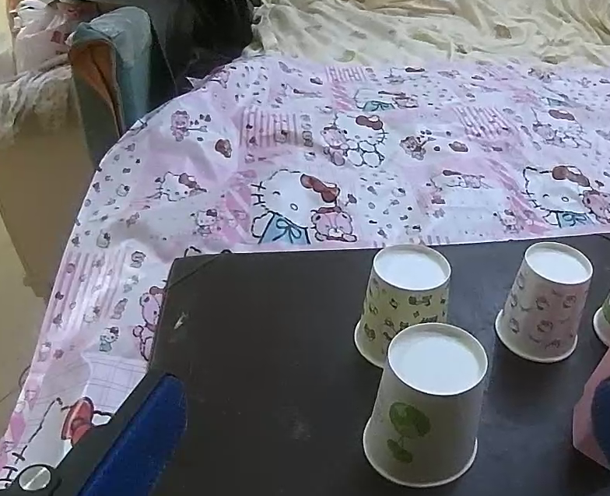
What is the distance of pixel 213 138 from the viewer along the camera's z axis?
0.619 meters

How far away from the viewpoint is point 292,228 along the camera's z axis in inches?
19.37

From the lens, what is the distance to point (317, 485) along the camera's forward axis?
262mm

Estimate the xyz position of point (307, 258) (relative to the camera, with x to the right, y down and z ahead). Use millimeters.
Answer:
(2, 9, 449)

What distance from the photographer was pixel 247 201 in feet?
1.695

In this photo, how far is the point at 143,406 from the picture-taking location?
0.313 feet

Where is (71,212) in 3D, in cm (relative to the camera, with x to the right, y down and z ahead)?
(-47.8, -6.7, 89.3)

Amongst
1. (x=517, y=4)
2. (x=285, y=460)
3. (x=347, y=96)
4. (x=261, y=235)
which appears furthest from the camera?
(x=517, y=4)

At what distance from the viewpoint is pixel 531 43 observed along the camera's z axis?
3.799 ft

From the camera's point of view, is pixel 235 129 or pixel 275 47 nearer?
pixel 235 129

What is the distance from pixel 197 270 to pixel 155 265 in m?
0.047

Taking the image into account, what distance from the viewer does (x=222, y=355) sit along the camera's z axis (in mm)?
354

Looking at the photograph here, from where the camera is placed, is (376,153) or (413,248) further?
(376,153)

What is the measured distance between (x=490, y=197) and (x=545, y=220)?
71mm

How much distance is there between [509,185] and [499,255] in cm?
15.4

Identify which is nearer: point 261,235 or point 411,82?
point 261,235

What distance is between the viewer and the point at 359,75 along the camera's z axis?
934 mm

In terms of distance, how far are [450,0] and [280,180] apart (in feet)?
3.994

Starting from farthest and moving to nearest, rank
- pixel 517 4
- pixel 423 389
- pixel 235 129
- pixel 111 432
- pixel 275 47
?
pixel 517 4 > pixel 275 47 > pixel 235 129 > pixel 423 389 > pixel 111 432

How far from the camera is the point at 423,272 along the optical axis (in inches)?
12.43

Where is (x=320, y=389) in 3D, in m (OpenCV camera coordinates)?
(0.009, 0.098, 0.324)

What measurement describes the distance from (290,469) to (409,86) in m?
0.748

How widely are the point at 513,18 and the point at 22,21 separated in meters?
1.381
